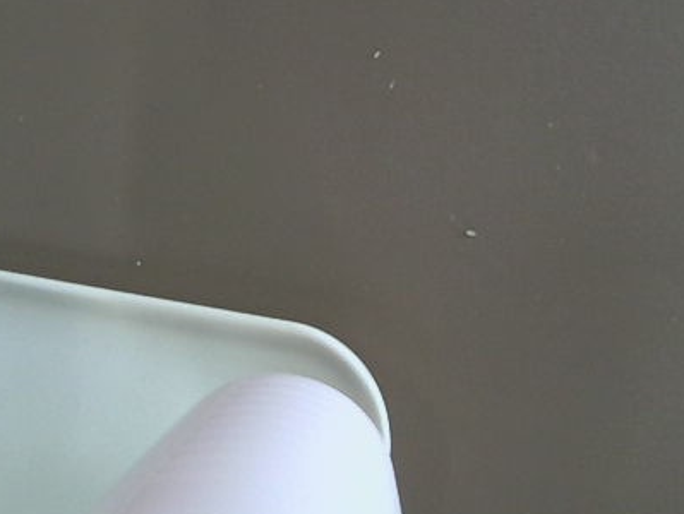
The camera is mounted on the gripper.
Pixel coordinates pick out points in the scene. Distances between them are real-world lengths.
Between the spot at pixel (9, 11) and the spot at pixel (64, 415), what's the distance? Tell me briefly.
Estimated: 13.9 centimetres.
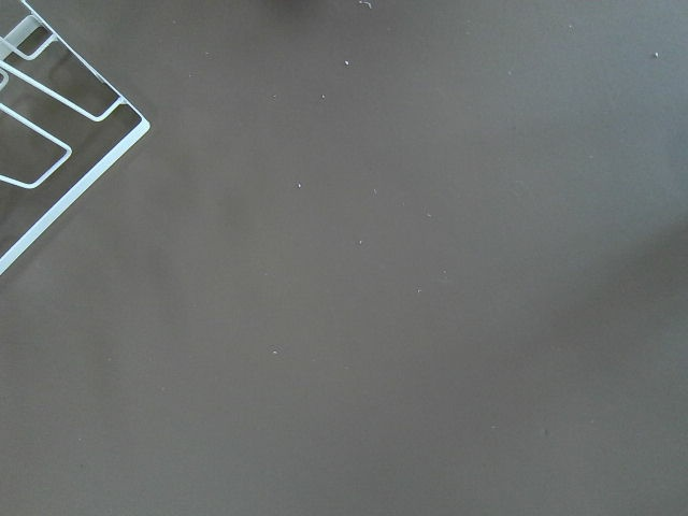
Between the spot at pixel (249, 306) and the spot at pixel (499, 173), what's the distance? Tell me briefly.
Estimated: 22.5 centimetres.
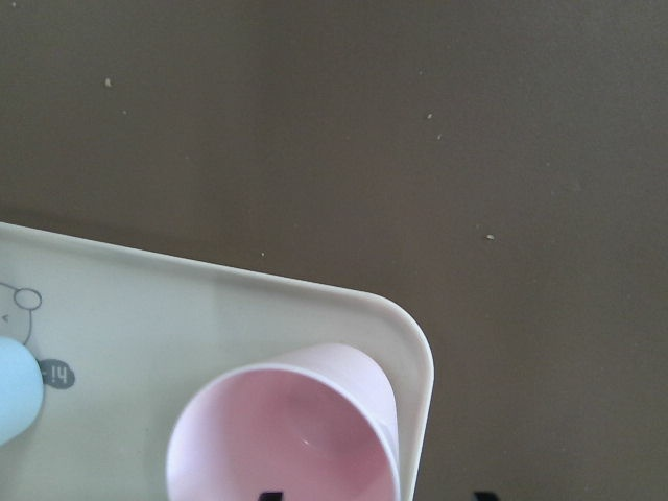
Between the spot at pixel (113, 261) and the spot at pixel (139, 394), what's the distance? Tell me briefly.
Estimated: 7.2 centimetres.
